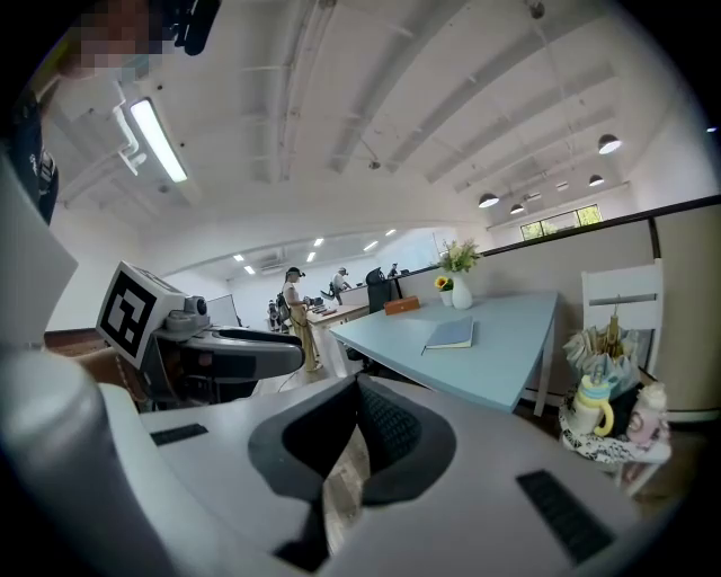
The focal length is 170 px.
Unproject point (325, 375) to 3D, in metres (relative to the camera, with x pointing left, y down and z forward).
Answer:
(0.458, 1.118, 2.108)

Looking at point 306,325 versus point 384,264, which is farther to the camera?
point 384,264

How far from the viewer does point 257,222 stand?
2599mm

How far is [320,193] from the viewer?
3.062m

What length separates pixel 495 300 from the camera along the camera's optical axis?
0.760 m

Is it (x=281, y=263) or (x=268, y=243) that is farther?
(x=281, y=263)

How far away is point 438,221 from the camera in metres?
4.295

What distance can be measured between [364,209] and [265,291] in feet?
12.570

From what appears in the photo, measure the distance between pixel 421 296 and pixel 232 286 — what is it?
18.129ft

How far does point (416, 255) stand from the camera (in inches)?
209.83

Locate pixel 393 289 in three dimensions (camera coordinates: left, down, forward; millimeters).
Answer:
(-348, -29, 1699)

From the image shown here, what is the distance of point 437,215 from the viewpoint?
4282 mm

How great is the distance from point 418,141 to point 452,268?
11.767 feet

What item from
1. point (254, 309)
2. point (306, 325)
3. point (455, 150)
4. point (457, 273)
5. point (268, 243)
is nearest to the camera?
point (457, 273)

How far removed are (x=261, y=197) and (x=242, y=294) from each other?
3323 millimetres

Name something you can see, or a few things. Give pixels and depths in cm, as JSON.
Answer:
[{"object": "book", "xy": [452, 334], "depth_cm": 53.7}]

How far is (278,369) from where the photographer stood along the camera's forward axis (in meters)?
0.132

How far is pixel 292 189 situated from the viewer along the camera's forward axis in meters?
2.850
